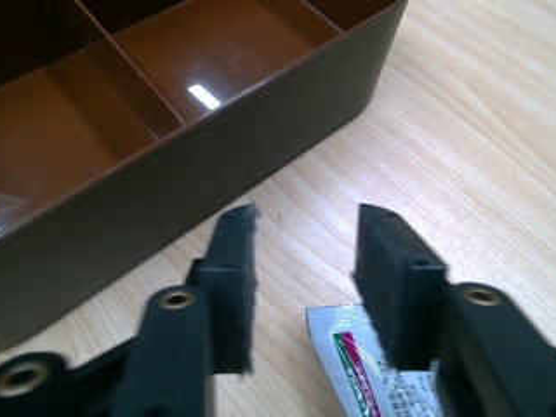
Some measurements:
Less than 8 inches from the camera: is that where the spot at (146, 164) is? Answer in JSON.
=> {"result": true}
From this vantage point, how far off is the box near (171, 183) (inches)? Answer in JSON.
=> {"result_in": 5}
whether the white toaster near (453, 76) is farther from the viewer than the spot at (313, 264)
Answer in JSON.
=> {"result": null}
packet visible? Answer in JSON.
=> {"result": true}
